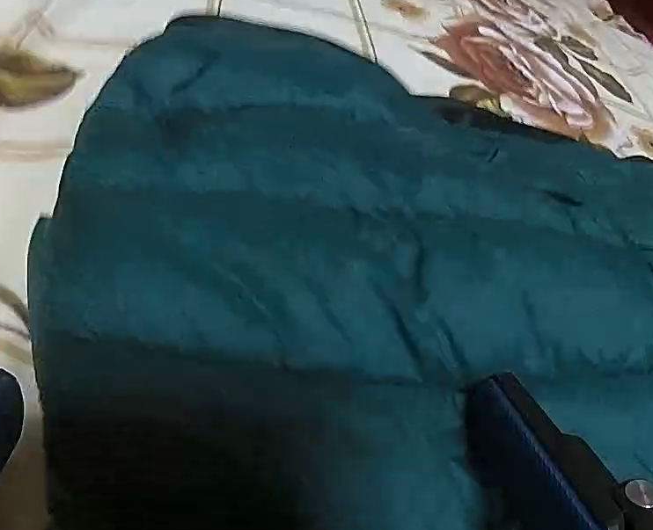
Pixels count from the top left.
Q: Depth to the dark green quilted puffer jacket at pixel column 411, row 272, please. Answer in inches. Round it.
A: 5in.
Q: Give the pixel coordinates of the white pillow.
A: I can't tell, because I don't see any white pillow.
